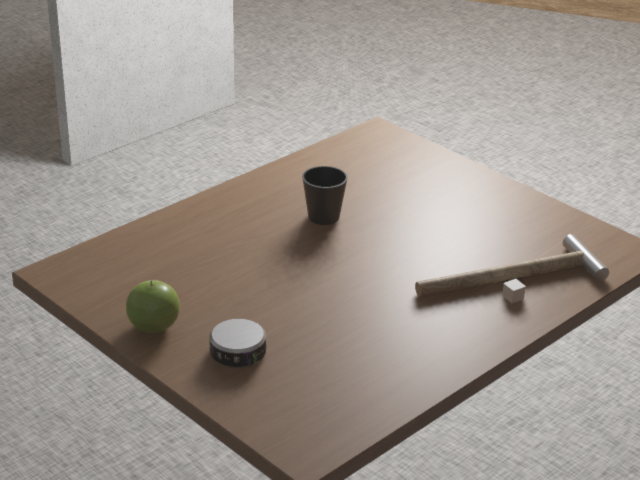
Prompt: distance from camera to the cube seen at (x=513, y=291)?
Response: About 2.06 m.

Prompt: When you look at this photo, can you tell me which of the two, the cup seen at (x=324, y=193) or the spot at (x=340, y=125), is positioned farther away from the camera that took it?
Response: The spot at (x=340, y=125).

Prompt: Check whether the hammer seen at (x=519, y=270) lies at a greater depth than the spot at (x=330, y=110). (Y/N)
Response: N.

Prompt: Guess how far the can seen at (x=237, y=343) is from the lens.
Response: About 1.91 m.

